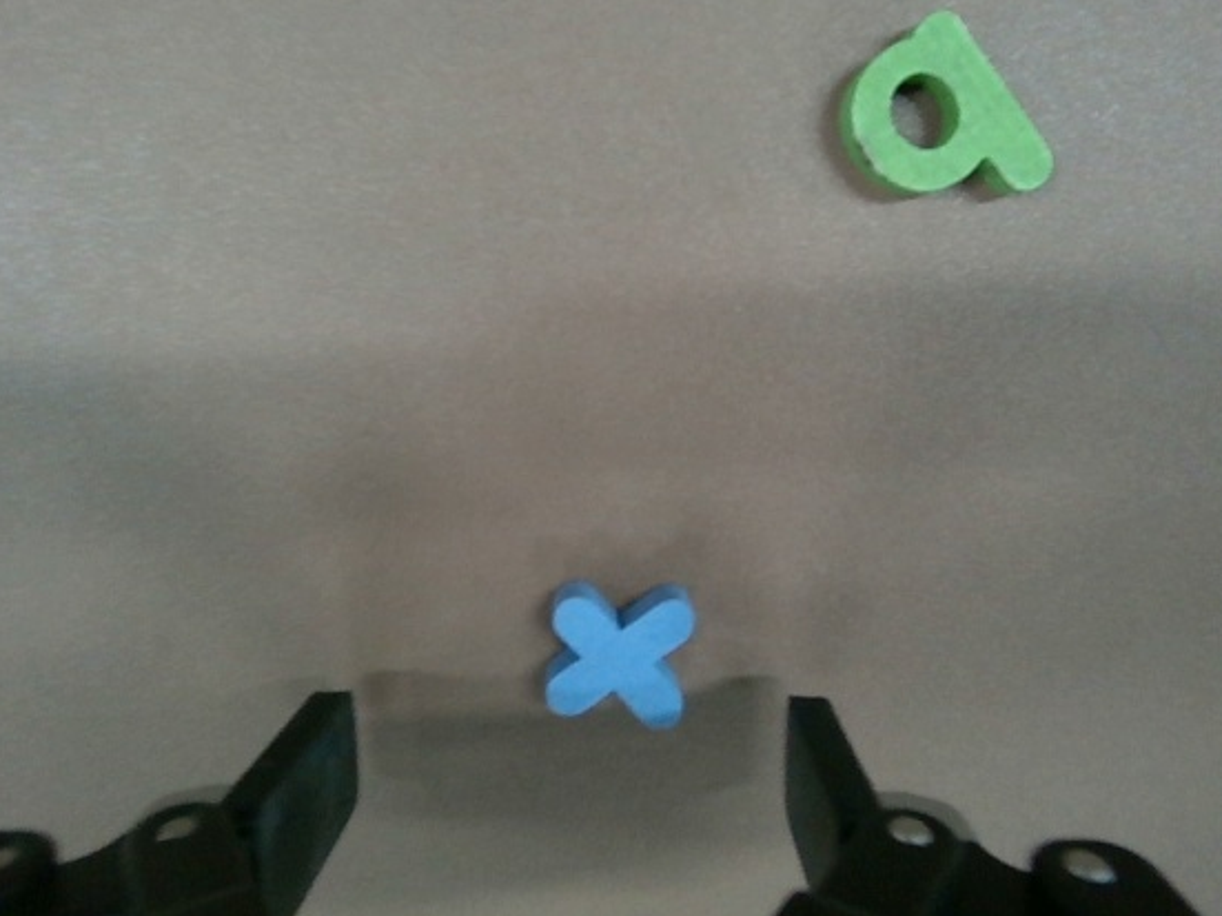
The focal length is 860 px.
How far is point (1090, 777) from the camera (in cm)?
16.2
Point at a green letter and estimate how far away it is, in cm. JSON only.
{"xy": [988, 131], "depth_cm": 13.3}
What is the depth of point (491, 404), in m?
0.145
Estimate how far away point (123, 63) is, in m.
0.134
